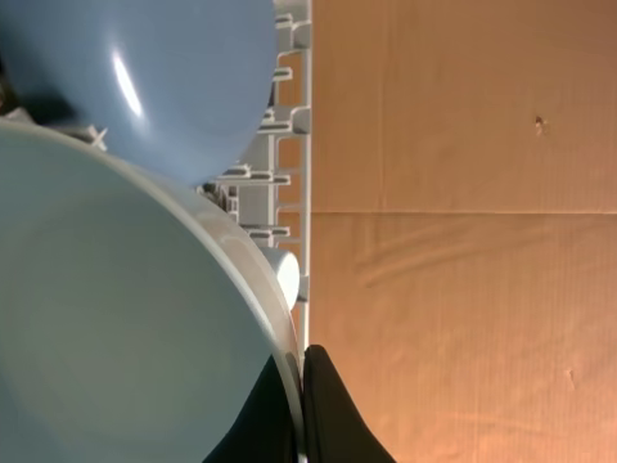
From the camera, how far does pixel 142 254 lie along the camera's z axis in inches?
4.48

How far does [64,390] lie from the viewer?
0.13m

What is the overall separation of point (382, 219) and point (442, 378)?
237mm

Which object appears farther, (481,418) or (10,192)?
(481,418)

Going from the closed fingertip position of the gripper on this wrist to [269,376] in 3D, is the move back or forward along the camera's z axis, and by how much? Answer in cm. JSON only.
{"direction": "back", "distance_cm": 1.8}

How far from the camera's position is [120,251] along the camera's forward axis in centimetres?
11.4

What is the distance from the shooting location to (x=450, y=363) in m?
0.59

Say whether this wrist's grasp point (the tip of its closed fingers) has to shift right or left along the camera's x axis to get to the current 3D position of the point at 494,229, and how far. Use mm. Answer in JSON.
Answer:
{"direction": "right", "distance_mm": 249}

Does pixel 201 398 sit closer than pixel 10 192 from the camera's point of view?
No

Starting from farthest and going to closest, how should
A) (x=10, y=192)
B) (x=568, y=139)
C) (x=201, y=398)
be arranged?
(x=568, y=139)
(x=201, y=398)
(x=10, y=192)

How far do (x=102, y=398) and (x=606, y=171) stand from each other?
1.947ft

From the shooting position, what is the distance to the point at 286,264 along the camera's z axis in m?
0.38

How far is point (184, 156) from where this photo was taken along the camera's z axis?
22.7cm

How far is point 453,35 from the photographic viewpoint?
0.56 metres

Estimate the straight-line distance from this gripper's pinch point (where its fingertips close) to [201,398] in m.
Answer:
0.04

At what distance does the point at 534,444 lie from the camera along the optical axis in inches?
22.12

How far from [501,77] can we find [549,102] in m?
0.07

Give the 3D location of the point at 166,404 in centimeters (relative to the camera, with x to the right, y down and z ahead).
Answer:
(-4.5, 5.4, 12.8)

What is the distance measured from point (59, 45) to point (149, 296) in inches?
4.65

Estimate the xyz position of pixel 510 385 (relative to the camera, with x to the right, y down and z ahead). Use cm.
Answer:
(26.7, 20.4, 56.6)

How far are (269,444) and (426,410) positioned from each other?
0.61 meters

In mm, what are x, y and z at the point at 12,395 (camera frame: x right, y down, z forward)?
(-95, 53, 128)

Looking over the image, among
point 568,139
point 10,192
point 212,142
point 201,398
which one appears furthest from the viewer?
point 568,139

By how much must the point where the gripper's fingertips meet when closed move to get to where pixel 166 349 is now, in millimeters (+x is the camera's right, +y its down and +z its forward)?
(-37, 1, 28)

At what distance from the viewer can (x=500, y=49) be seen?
547mm

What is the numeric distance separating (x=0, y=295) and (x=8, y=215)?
0.03 m

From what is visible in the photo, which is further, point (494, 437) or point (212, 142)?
point (494, 437)
